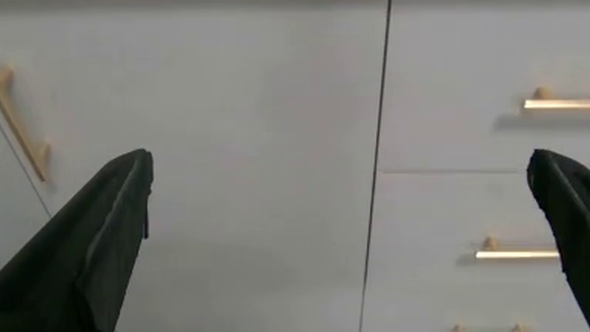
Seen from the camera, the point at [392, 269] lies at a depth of 61.7 centimeters.
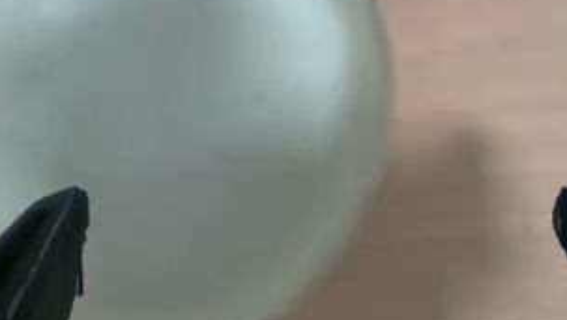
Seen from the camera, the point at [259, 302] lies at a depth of 19.2 centimeters.
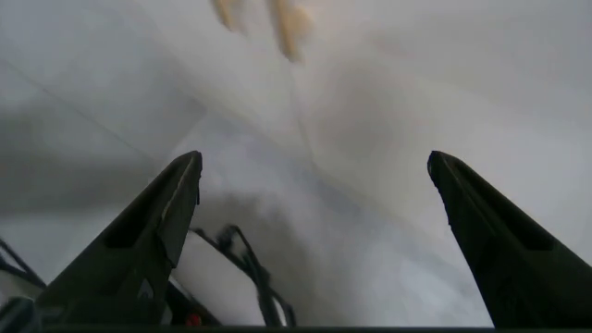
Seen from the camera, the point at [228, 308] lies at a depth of 65.0 centimeters.
